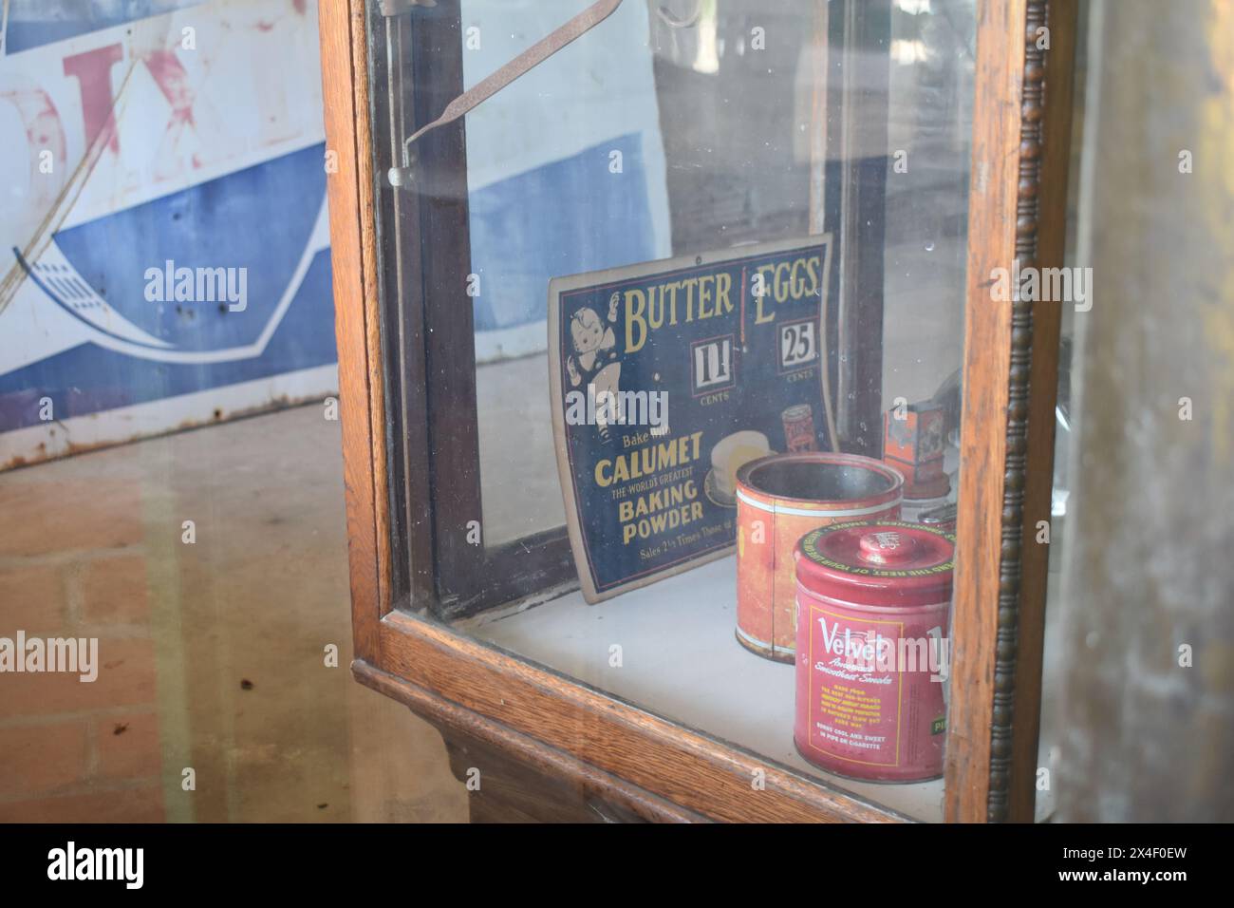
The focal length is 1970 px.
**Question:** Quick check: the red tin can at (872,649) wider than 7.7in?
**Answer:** no

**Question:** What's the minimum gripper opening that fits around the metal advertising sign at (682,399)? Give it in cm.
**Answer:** About 26.2cm, judging by the image.

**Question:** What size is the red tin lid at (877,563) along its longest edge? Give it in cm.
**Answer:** 11.0cm end to end.

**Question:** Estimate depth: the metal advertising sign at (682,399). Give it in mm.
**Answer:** Maybe 1645mm.

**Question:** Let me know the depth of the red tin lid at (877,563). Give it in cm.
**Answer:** The red tin lid at (877,563) sits about 138.5cm away.

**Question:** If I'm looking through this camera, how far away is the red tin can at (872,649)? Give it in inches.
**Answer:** The camera is 54.0in from the red tin can at (872,649).

